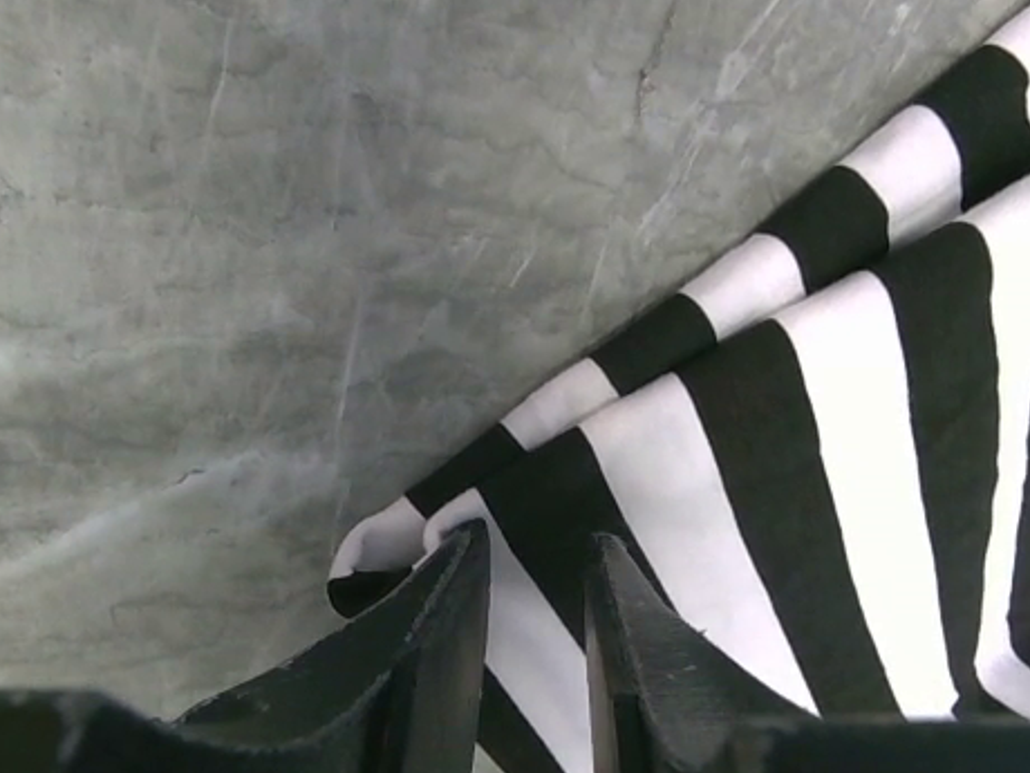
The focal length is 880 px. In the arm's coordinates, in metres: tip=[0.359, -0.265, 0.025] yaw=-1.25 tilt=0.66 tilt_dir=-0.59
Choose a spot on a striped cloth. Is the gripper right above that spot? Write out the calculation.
Striped cloth: at (883, 451)
Going straight down, the gripper lands at: (519, 532)
Error right in the picture ~ 0.076 m
Error up in the picture ~ 0.002 m
Picture right, in the arm's axes = (cos(yaw), sin(yaw)) = (cos(-1.25), sin(-1.25)) = (0.315, -0.949)
Picture up, in the arm's axes = (-sin(yaw), cos(yaw)) = (0.949, 0.315)
Move = error right * picture right + error up * picture up = 0.076 * (0.315, -0.949) + 0.002 * (0.949, 0.315) = (0.026, -0.071) m
Goal = tip + move = (0.359, -0.265) + (0.026, -0.071) = (0.385, -0.336) m
Length of the move = sqrt(0.026**2 + (-0.071)**2) = 0.076 m
Lined up (within 0.02 m)? 0.076 >= 0.02, so no
